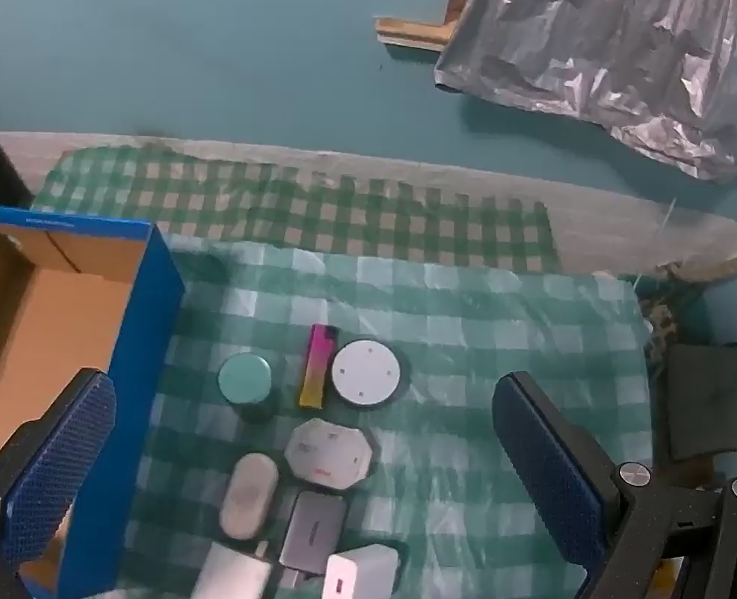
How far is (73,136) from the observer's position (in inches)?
34.60

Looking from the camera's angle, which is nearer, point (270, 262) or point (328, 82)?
point (270, 262)

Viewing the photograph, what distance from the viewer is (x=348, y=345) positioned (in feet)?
1.29

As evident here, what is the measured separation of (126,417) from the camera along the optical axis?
1.033 ft

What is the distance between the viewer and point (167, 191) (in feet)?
2.91

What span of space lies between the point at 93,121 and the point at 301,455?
906 mm

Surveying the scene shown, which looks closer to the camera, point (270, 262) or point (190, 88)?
point (270, 262)

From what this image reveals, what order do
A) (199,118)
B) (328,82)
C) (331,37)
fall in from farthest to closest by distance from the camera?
(199,118), (328,82), (331,37)

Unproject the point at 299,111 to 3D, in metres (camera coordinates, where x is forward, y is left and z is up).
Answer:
(0.805, 0.124, 0.353)

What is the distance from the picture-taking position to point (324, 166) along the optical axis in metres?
0.91

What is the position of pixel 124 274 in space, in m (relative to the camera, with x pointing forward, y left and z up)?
(0.406, 0.239, 0.021)

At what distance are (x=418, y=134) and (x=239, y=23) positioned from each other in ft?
1.28

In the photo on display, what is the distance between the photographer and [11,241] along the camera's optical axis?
15.06 inches

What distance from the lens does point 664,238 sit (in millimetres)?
1020

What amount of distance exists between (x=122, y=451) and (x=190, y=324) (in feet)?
0.47

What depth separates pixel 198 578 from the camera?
0.959 ft

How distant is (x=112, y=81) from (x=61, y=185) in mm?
292

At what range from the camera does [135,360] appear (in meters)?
0.33

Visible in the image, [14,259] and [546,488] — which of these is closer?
[546,488]

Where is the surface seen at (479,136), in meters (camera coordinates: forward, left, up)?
(0.820, -0.219, 0.303)

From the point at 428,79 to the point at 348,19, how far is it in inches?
6.86

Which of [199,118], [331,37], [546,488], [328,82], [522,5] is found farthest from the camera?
[199,118]

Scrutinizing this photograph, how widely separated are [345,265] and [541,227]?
0.61 m
